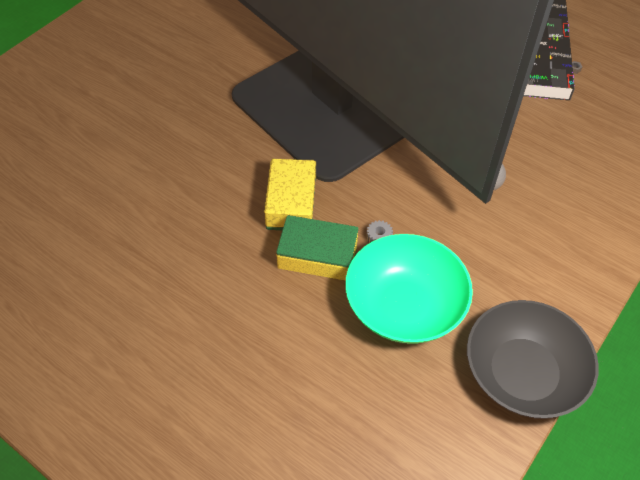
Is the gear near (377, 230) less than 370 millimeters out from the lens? no
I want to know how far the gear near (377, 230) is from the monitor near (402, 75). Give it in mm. 188 millimeters
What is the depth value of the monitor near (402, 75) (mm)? 823 millimeters
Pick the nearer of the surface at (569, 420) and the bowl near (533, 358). the bowl near (533, 358)
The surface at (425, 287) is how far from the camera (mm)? 856 millimeters
